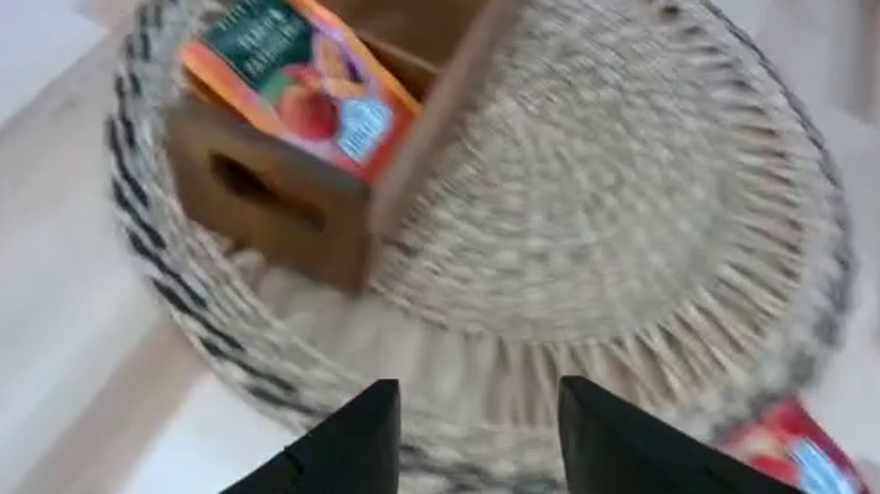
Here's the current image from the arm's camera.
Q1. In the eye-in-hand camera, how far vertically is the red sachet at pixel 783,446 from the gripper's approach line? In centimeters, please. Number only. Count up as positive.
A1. -8.1

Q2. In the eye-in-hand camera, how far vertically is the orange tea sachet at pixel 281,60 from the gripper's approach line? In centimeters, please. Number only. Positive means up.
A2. 6.7

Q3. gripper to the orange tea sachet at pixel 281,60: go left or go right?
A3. left

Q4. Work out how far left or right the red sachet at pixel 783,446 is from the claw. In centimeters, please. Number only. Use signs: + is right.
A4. 13.6

